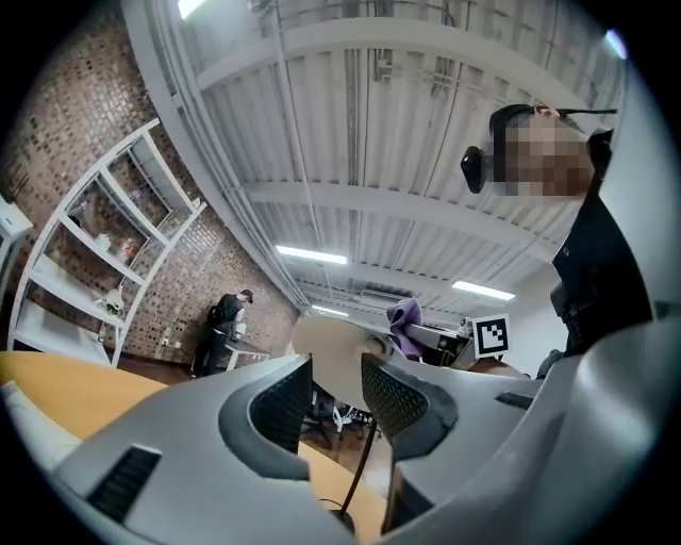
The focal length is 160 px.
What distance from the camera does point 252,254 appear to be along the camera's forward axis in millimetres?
2873

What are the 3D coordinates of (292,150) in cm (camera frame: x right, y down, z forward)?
(-54.9, -142.7, 160.8)

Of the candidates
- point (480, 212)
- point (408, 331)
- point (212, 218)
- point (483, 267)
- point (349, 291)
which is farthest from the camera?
point (349, 291)

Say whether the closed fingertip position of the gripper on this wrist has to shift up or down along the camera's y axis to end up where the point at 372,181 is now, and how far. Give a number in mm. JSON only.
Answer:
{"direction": "up", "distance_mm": 1123}

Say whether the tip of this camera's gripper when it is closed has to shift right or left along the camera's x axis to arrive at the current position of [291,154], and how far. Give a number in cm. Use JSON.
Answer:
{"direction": "left", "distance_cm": 58.0}

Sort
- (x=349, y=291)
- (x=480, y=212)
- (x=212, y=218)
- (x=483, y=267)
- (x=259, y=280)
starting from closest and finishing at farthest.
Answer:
1. (x=480, y=212)
2. (x=212, y=218)
3. (x=483, y=267)
4. (x=259, y=280)
5. (x=349, y=291)

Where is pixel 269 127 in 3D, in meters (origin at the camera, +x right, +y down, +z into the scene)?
(-0.778, -1.630, 1.376)

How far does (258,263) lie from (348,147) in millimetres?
2621

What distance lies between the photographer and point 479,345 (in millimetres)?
194

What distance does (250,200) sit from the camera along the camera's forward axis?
2.108 metres

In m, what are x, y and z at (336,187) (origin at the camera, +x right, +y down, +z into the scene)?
(-0.021, -1.029, 1.863)

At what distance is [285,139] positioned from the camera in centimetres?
149.8

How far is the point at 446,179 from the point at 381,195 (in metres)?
0.768

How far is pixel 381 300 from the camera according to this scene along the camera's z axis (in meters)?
3.772

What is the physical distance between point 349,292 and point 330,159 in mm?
3353

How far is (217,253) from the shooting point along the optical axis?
2142 millimetres

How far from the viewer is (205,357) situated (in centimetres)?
169.4

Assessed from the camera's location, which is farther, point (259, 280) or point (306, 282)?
point (306, 282)

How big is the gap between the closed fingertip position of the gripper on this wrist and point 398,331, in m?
0.210

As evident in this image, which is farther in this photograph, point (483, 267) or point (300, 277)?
point (300, 277)

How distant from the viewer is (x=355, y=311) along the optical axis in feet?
15.702

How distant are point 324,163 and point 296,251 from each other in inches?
49.80

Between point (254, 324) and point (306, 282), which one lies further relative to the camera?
point (306, 282)

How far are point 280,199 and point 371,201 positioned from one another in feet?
3.842

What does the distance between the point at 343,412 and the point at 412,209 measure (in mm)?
2491

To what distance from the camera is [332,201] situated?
182.3 centimetres

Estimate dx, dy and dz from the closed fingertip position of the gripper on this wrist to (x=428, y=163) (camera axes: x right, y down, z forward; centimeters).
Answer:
(93.4, -118.2, 126.4)
